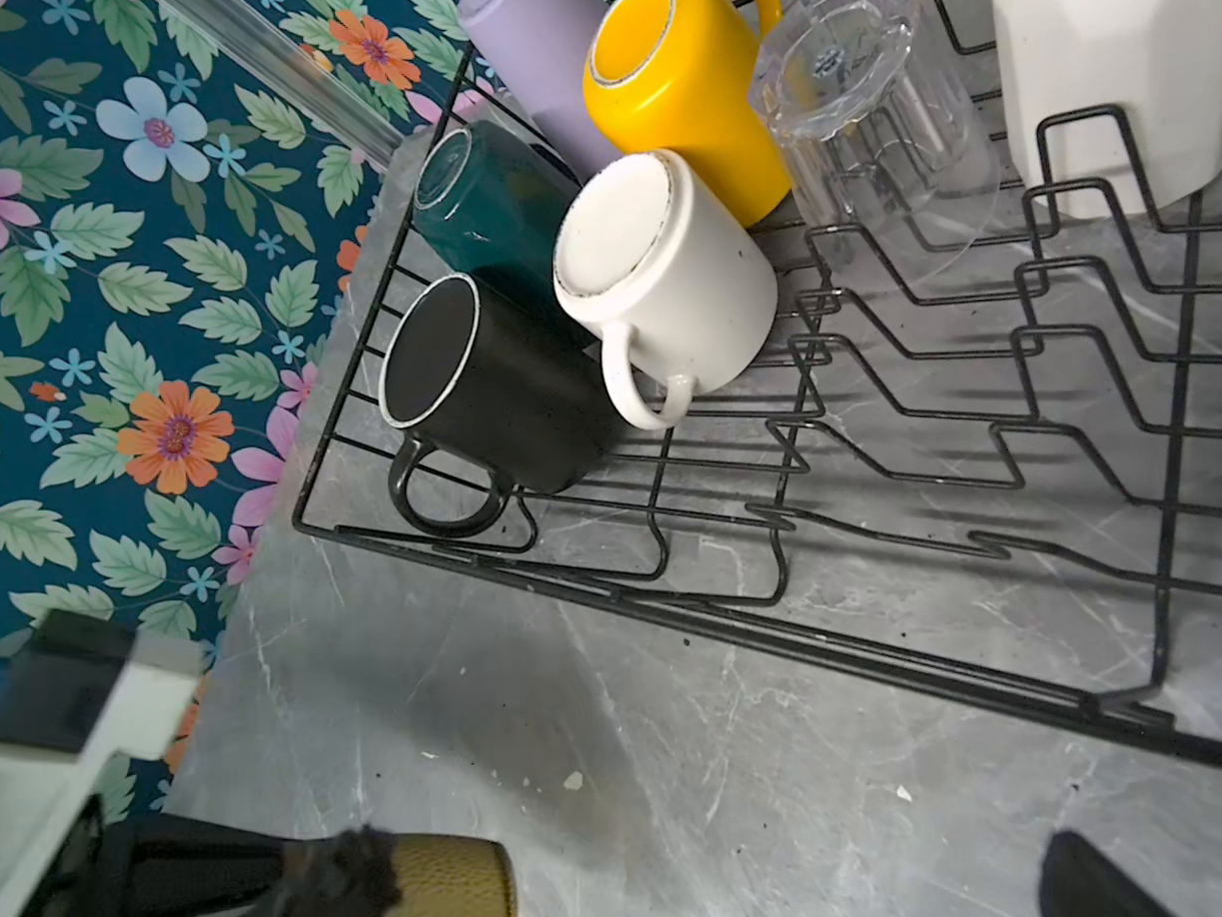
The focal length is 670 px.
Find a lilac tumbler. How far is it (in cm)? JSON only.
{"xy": [531, 12], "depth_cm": 34.2}
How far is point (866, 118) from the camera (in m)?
0.238
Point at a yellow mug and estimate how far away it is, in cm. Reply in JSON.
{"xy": [672, 54], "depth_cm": 29.0}
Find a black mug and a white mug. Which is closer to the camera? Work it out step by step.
Black mug: pixel (491, 391), depth: about 32.4 cm
White mug: pixel (666, 279), depth: about 28.4 cm
Compare the depths: 28.4 < 32.4
Answer: white mug
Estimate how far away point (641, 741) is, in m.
0.339
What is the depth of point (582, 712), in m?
0.365
